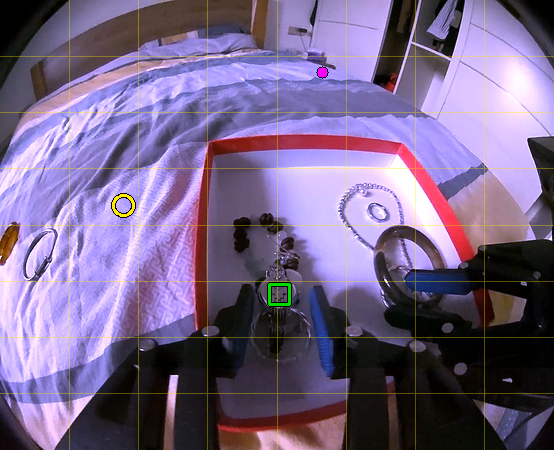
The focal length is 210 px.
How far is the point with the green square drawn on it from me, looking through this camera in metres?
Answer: The point with the green square drawn on it sits 0.123 m from the camera.
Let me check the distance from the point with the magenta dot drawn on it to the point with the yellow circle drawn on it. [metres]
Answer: The straight-line distance between the point with the magenta dot drawn on it and the point with the yellow circle drawn on it is 0.702 m.
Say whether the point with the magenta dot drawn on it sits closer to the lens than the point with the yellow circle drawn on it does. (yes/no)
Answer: No
